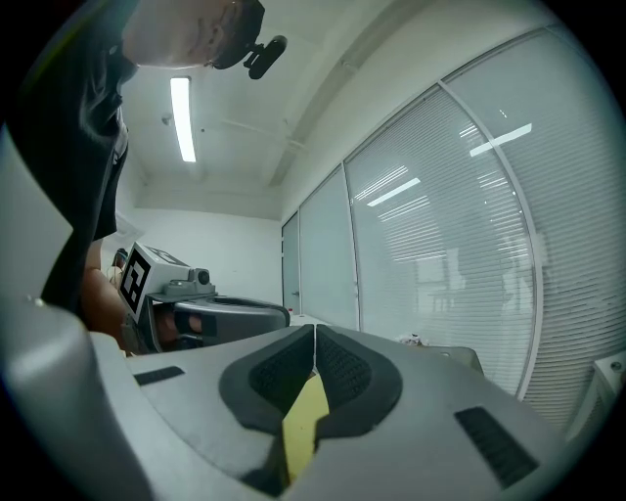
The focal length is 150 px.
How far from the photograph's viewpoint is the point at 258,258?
2786 millimetres

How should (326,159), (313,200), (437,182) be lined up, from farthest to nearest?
(313,200), (326,159), (437,182)

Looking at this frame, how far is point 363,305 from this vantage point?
42.76 inches

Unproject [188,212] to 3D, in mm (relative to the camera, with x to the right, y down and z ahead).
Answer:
(-2419, -743, 2336)

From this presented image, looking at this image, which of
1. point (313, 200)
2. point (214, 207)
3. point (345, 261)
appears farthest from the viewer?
point (214, 207)

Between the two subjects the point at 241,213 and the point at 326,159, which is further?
the point at 241,213

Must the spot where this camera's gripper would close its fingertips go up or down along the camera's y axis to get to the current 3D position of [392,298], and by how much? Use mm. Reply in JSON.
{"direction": "down", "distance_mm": 257}

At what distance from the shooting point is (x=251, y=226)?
9.316 ft

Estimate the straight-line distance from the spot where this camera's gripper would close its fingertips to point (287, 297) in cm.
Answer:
266.1

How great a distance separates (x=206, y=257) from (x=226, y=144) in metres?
2.058

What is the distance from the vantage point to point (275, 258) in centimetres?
292.7

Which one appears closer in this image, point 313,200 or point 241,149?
point 313,200

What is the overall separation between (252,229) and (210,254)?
3.089 feet

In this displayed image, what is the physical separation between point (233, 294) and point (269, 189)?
7.665ft

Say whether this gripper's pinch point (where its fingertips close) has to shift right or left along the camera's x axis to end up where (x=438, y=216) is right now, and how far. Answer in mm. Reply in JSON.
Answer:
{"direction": "right", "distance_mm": 673}

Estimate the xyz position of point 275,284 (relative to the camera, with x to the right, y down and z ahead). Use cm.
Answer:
(-74.1, 65.5, 283.4)

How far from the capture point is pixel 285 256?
2.782 m

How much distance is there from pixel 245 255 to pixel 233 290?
2.239ft

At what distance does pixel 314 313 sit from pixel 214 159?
318.5cm

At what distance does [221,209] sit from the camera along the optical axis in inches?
103.62

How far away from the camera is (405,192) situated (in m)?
0.815

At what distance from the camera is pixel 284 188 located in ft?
10.013

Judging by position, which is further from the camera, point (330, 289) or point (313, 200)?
point (313, 200)

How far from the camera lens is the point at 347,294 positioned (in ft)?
4.042

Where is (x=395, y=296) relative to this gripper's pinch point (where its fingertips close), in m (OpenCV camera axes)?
(0.532, 0.239, 0.744)

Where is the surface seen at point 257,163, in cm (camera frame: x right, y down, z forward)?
(-110.8, -174.9, 262.7)

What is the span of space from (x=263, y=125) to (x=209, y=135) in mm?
922
